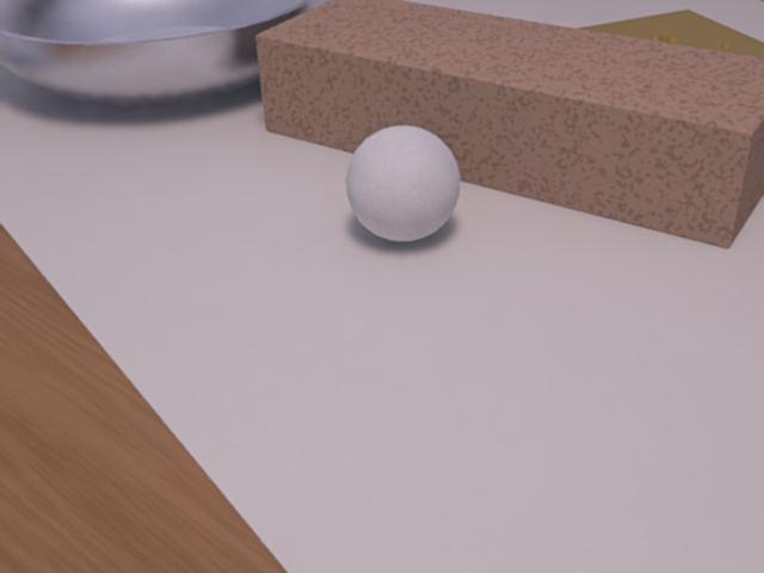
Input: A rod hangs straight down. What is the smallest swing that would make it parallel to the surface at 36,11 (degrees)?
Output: about 32 deg
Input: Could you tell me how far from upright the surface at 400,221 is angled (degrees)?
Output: about 12 deg
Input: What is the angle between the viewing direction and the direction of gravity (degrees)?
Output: about 57 deg
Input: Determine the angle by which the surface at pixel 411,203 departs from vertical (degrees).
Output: about 8 deg
